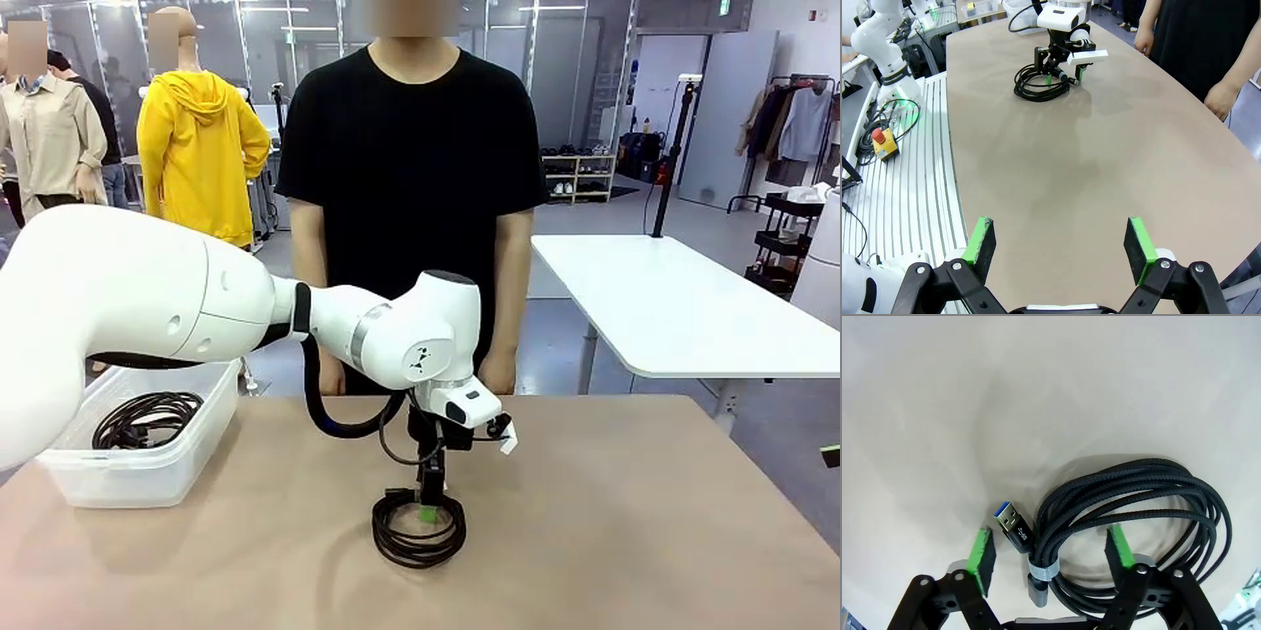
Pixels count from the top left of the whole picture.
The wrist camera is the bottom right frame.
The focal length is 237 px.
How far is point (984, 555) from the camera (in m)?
0.12
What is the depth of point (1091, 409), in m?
0.11
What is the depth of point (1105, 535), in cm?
15.2
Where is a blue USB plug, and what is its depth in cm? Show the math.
Location: (1013, 525)
Opposite edges: (1005, 534), (1025, 521)
Span in pixels = √((1025 − 1005)² + (534 − 521)²) = 24 px
Real span ≈ 1.3 cm
Distance from the camera = focal length × real span / span in pixels = 237 × 1.3 / 24 = 12.8 cm
